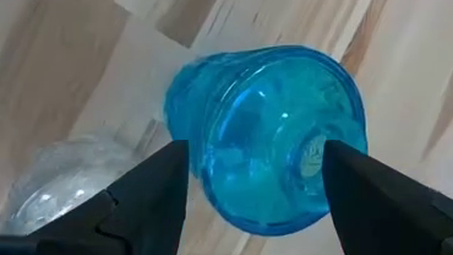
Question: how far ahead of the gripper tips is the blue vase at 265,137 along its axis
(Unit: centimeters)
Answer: Estimated 2.1 centimeters.

